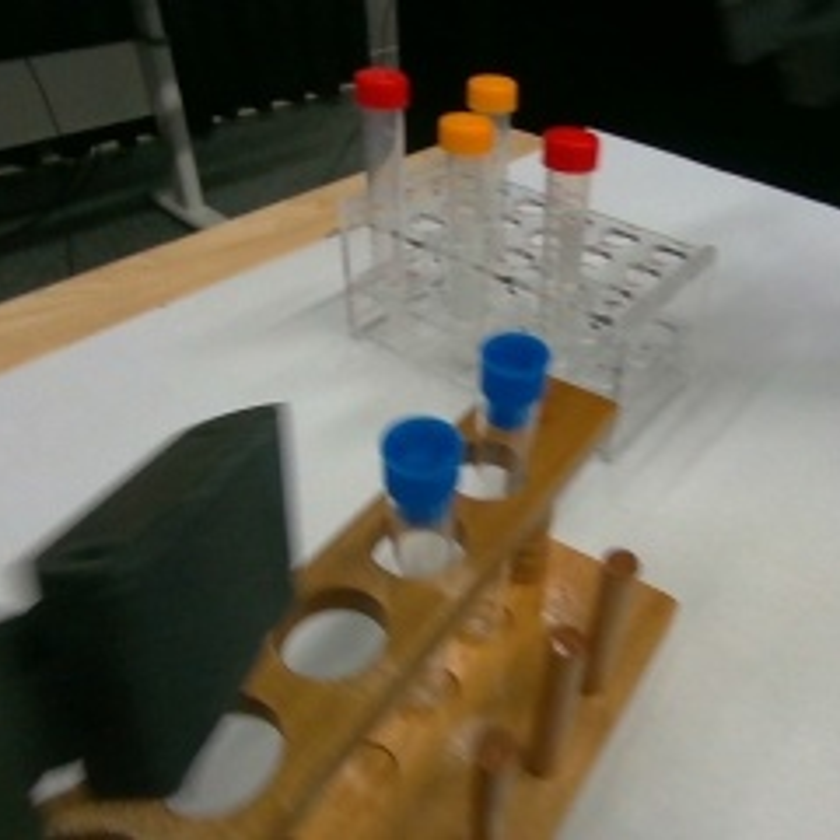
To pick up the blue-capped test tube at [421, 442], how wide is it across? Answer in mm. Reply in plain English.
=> About 12 mm, judging by the image.
